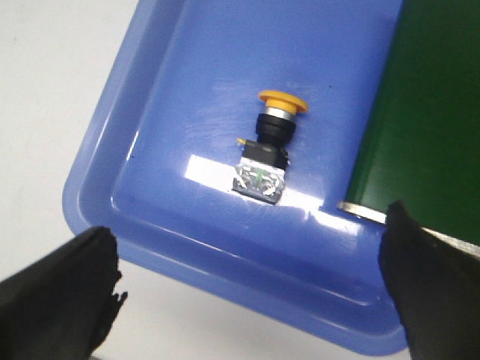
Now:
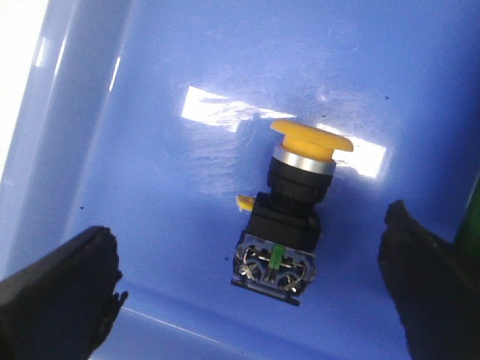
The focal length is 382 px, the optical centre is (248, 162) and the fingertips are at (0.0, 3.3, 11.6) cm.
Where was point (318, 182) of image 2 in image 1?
[287, 125]
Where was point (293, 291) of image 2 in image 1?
[271, 194]
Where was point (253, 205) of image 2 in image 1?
[246, 141]
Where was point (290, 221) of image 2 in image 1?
[269, 149]
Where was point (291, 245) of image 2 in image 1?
[270, 163]
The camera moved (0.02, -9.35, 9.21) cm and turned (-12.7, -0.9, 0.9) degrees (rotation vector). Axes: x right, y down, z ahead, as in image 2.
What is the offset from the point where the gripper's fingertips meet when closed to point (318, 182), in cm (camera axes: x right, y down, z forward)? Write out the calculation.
Same point in image 1: (287, 125)
Lens distortion: small
With the camera's turn undone = (287, 125) rotated by (12.7, 0.9, -0.9) degrees = (294, 35)
Shift in y = 35 - 182 = -147 px
Pixels from centre = 35 - 162 = -127 px
Depth = (focal length * move down - pixels from centre * move ahead) / shift = (382 * (-9.35) - (-127) * 9.21) / (-147) = (-3571.7 - (-1169.67)) / (-147) = -2402.03 / (-147) = 16.3 cm
Right of the camera = (x - centre x) * depth / focal length = (318 - 248) * 16.3 / 382 = 3.0 cm
Down from the camera = (y - centre y) * depth / focal length = (182 - 162) * 16.3 / 382 = 0.9 cm
From the fingertips = (right, down, depth) - fingertips = (3.0, 0.9, 16.3) - (0.0, 3.3, 11.6) = (3.0, -2.4, 4.7) cm
Is that point where the fingertips would close? no
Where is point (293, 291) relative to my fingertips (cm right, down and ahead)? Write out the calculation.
Same point in image 1: (271, 194)
Lens distortion: small
With the camera's turn undone = (271, 194) rotated by (12.7, 0.9, -0.9) degrees = (277, 108)
Shift in y = 108 - 291 = -183 px
Pixels from centre = 108 - 162 = -54 px
Depth = (focal length * move down - pixels from centre * move ahead) / shift = (382 * (-9.35) - (-54) * 9.21) / (-183) = (-3571.7 - (-497.34)) / (-183) = -3074.36 / (-183) = 16.8 cm
Right of the camera = (x - centre x) * depth / focal length = (293 - 248) * 16.8 / 382 = 2.0 cm
Down from the camera = (y - centre y) * depth / focal length = (291 - 162) * 16.8 / 382 = 5.7 cm
From the fingertips = (right, down, depth) - fingertips = (2.0, 5.7, 16.8) - (0.0, 3.3, 11.6) = (2.0, 2.4, 5.2) cm
Is that point where the fingertips would close? no
